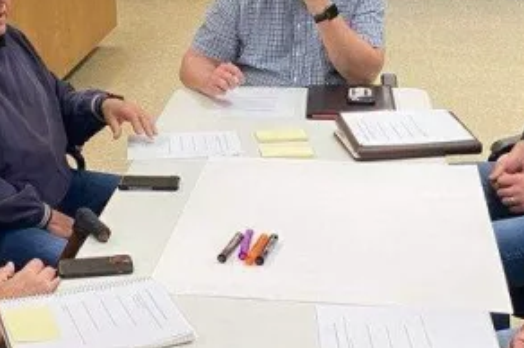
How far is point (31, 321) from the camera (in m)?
1.534
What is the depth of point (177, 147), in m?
2.348
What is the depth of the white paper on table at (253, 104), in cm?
269.1
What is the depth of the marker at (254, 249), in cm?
175.1
